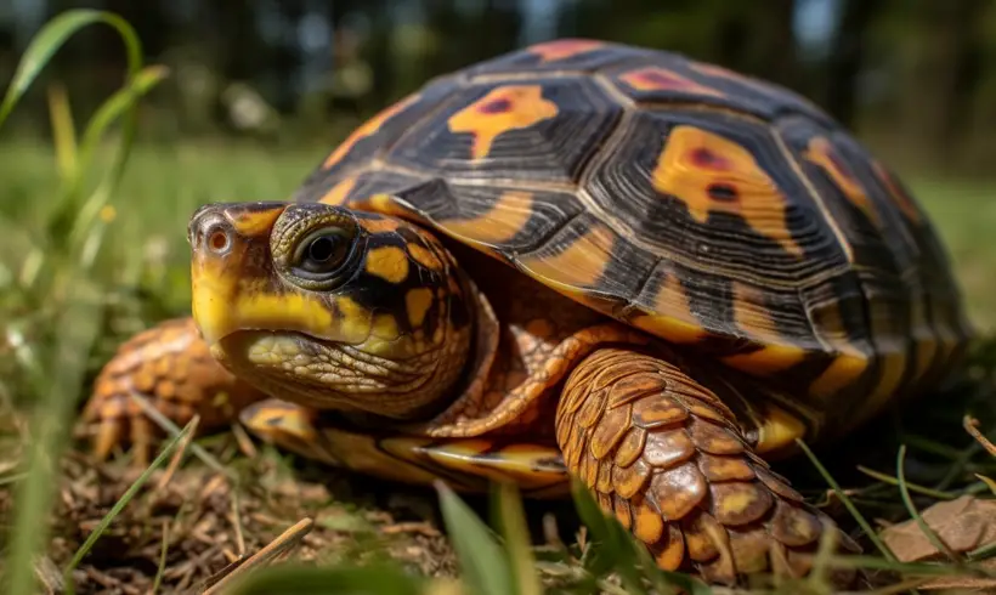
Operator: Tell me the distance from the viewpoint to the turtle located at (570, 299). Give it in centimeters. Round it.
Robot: 17
